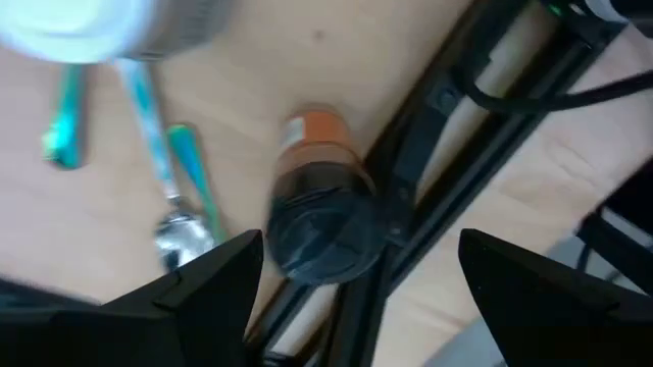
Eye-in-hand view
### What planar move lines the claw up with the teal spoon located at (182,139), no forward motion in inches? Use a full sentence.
The alignment correction needed for the teal spoon located at (182,139) in the gripper's frame is 3.9 in to the left and 0.5 in up.

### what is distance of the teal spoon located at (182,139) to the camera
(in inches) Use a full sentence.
The depth of the teal spoon located at (182,139) is 7.8 in.

